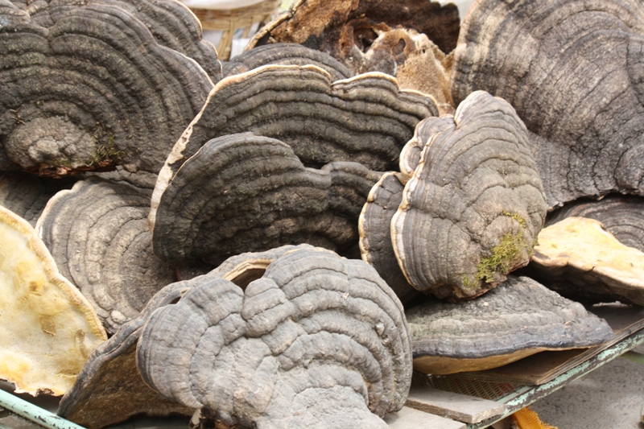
[request] Sanity check: how long is the small fungus piece seen at (257, 202) really?
[reply] 179 mm, roughly.
[request] Report the longest visible dimension of the gray ridged fungus seen at (284, 347).
[reply] Approximately 184 mm.
[request] Tell me how far into the scene the dark brown fungus fragment seen at (307, 116) sits, measured from the camera.
[reply] The camera is 787 mm from the dark brown fungus fragment seen at (307, 116).
